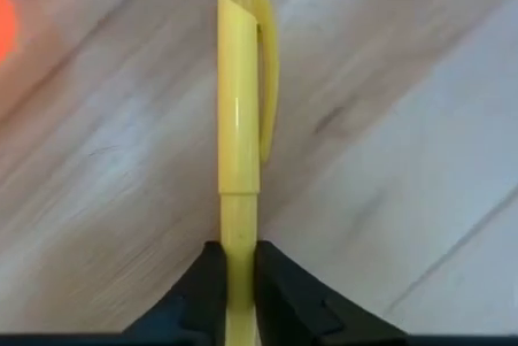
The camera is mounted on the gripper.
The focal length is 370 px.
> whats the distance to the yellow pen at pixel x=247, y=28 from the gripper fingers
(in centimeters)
6.3 cm, roughly.
